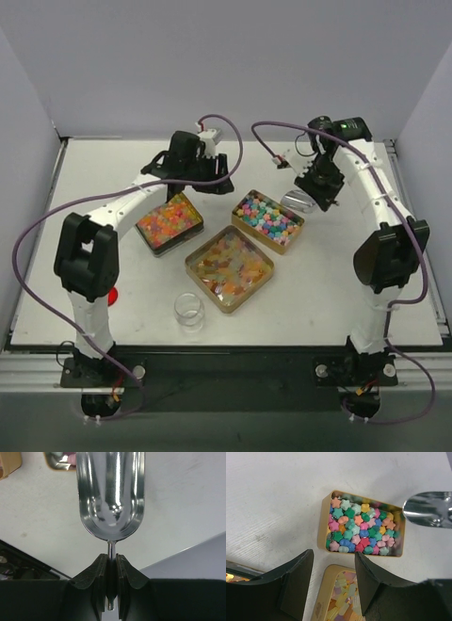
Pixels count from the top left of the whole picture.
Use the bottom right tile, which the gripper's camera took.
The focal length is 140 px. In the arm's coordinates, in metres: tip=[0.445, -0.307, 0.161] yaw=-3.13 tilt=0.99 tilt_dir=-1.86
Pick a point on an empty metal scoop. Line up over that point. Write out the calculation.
Empty metal scoop: pixel (429, 514)
Spot straight below the gripper: (308, 549)
Error right in the picture: about 0.180 m
Error up in the picture: about 0.062 m
Picture right, in the arm's axes = (cos(yaw), sin(yaw)) = (cos(-3.13), sin(-3.13)) = (-1.000, -0.012)
Picture up, in the arm's axes = (-sin(yaw), cos(yaw)) = (0.012, -1.000)
Move = error right * picture right + error up * picture up = 0.180 * (-1.000, -0.012) + 0.062 * (0.012, -1.000) = (-0.179, -0.064) m
New position = tip + move = (0.445, -0.307) + (-0.179, -0.064) = (0.266, -0.371) m
Distance to move = sqrt((-0.179)^2 + (-0.064)^2) = 0.190 m
Lined up before the move (within 0.02 m)? 0.190 >= 0.02, so no
